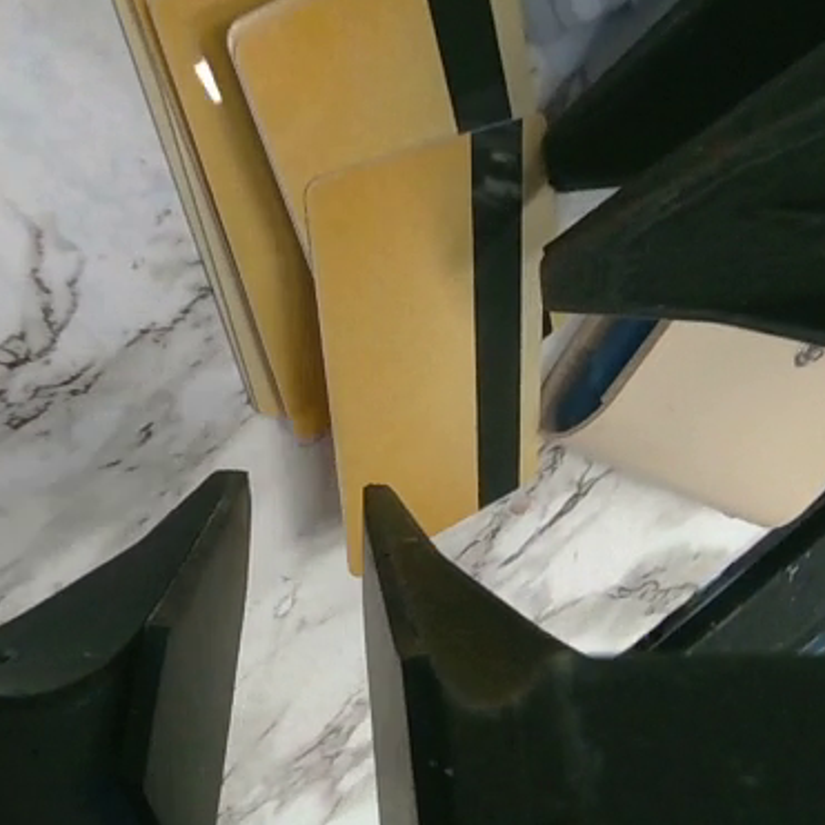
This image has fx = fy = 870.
Left or right: which way does the gold card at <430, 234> travel to reach the card holder at <741, 419> in this shot?
(A) left
(B) right
(B)
Should the card holder at <741, 419> go down or up in the frame in order to reach the gold card?
(A) down
(B) up
(B)
